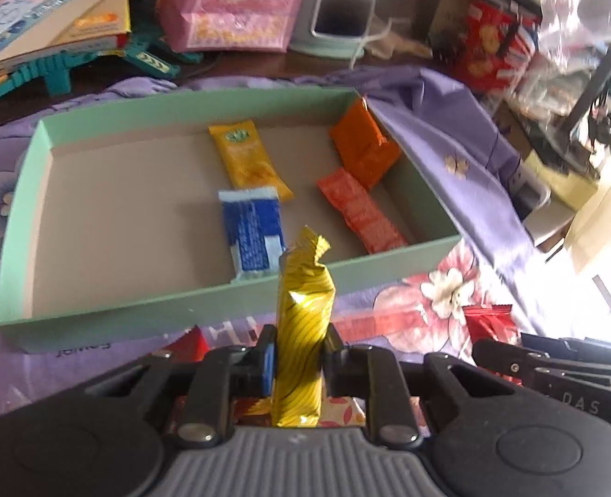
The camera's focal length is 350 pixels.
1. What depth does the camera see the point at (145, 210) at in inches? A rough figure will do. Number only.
12
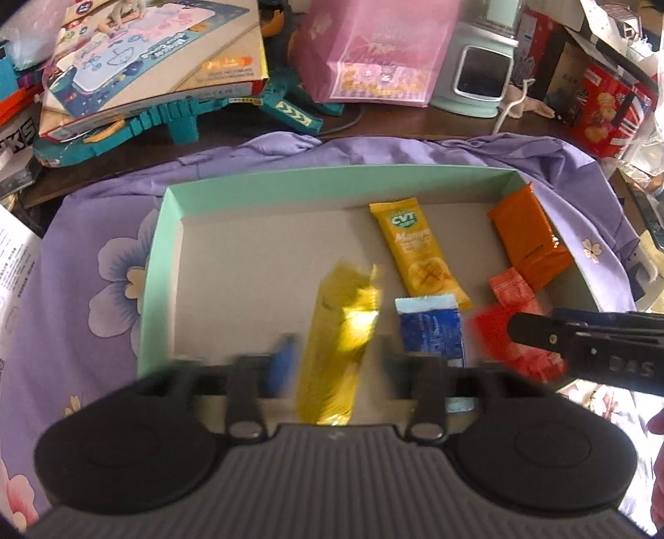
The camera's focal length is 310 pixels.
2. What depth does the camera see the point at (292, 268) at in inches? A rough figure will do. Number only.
11
